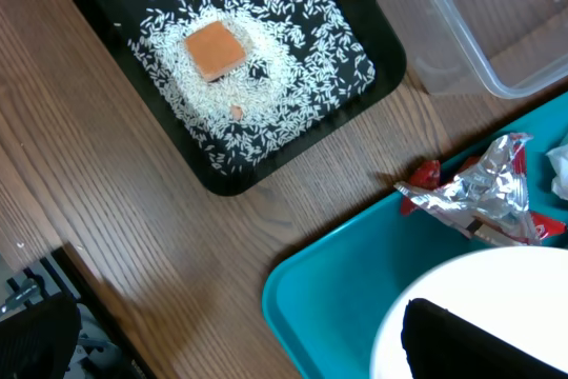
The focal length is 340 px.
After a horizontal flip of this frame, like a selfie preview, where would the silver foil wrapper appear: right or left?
left
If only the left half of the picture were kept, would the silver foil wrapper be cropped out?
yes
